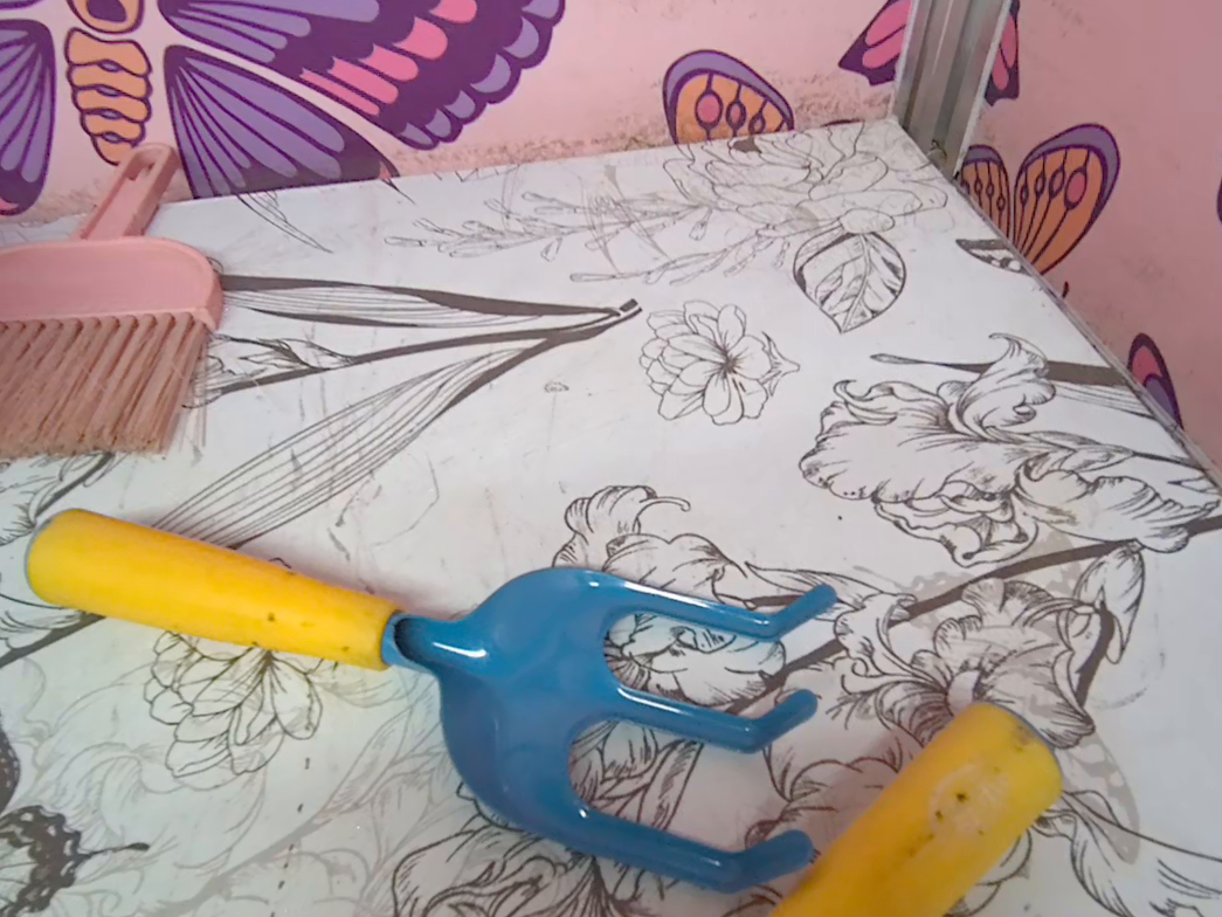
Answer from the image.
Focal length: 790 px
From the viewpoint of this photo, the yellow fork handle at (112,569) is 208 mm away.
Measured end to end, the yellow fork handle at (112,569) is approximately 99 mm.
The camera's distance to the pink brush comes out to 288 mm.
